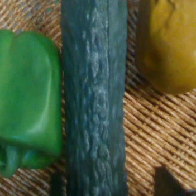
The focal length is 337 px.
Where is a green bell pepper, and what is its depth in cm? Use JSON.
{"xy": [9, 103], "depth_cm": 18.7}
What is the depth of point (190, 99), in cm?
24.0
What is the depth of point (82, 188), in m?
0.19
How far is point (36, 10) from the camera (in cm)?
25.9
